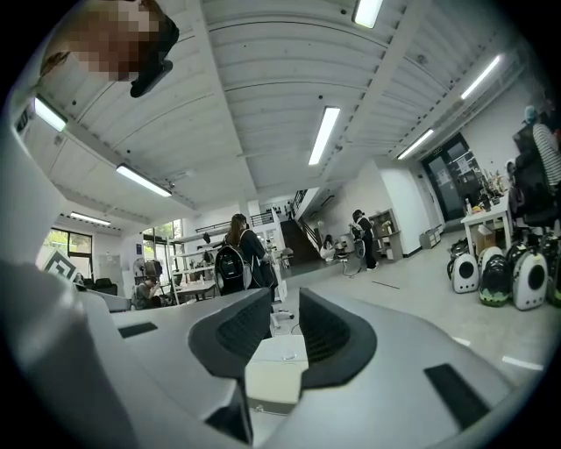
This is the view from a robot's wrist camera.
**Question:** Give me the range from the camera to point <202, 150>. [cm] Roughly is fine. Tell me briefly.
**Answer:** Measured from the camera, point <202, 150> is 184 cm away.

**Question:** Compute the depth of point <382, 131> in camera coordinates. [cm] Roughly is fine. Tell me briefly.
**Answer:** The camera sees point <382, 131> at a depth of 222 cm.

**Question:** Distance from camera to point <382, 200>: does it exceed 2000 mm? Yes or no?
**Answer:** yes

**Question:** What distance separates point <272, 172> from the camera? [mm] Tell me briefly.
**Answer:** In camera coordinates, point <272, 172> has a depth of 3092 mm.

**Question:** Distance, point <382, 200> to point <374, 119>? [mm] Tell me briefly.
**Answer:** A string stretched from point <382, 200> to point <374, 119> would measure 2134 mm.

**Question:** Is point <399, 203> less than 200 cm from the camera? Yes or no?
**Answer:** no

